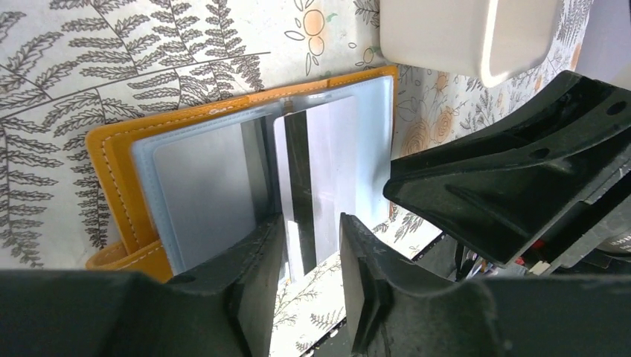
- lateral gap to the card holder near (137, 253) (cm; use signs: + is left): 6.0
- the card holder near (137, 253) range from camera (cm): 11.1
